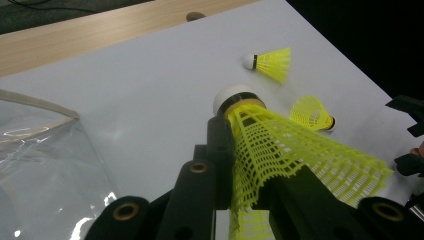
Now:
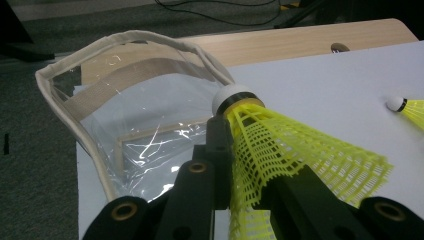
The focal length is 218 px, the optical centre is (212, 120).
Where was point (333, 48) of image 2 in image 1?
[189, 18]
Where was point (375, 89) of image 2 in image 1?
[232, 51]
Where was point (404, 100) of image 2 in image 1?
[254, 56]
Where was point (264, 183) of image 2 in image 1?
on the gripper
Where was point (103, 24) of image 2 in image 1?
out of view
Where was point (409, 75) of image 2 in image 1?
[262, 31]
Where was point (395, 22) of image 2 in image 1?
out of view
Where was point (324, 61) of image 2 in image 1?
[175, 33]
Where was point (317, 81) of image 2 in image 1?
[168, 56]
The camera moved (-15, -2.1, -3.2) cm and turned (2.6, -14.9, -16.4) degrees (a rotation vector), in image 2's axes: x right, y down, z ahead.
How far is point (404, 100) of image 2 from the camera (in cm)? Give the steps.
In image 1: (254, 56)
Lens distortion: small
Corrected for the turn = (254, 56) rotated by (-2.6, 14.9, 16.4) degrees = (333, 85)
Parallax in x = 333 - 404 = -71 px
Pixels from centre = 333 - 212 = 121 px
Depth = (focal length · move right - pixels from centre · move ahead) / parallax = (218 · (-15) - 121 · (-3.2)) / (-71) = (-3270 - (-387.2)) / (-71) = -2882.8 / (-71) = 40.6 cm
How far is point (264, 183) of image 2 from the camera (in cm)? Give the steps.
In image 1: it moves with the camera, so can't triangulate
Depth ≈ 7.1 cm
